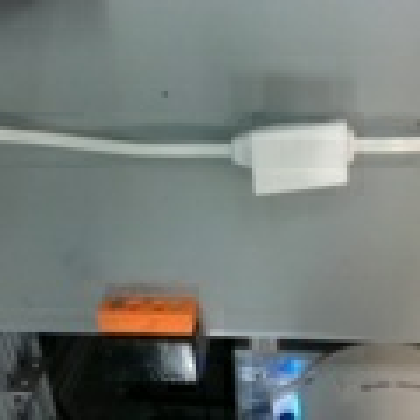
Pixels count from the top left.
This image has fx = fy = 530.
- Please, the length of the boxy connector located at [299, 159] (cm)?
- I'd put the boxy connector located at [299, 159] at 5.5cm.
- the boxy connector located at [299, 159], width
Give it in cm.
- Maybe 3.1cm.
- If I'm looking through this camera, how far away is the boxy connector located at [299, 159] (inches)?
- 9.5in from the camera.
